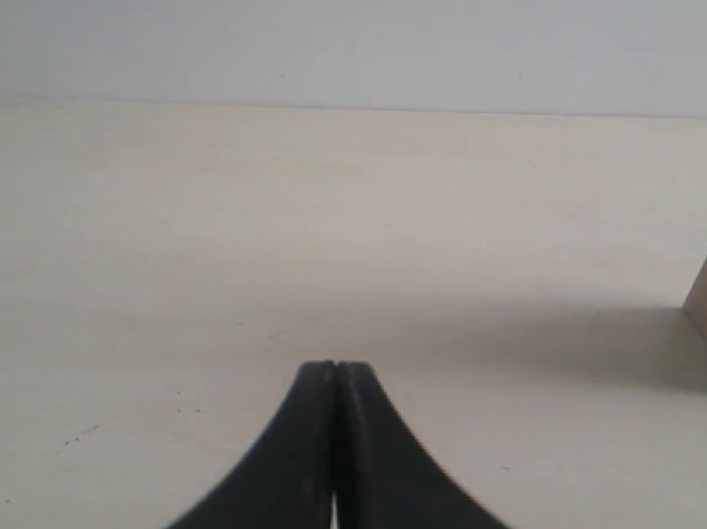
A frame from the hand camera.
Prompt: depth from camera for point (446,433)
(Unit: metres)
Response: It's roughly 0.336 metres from the lens.

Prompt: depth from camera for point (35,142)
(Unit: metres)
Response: It's roughly 0.575 metres from the lens.

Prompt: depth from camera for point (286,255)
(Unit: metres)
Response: It's roughly 0.456 metres from the lens.

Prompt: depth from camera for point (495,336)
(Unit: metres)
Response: It's roughly 0.400 metres from the lens.

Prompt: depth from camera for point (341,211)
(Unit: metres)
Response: It's roughly 0.510 metres from the lens.

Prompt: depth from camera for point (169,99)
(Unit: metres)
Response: It's roughly 0.665 metres from the lens.

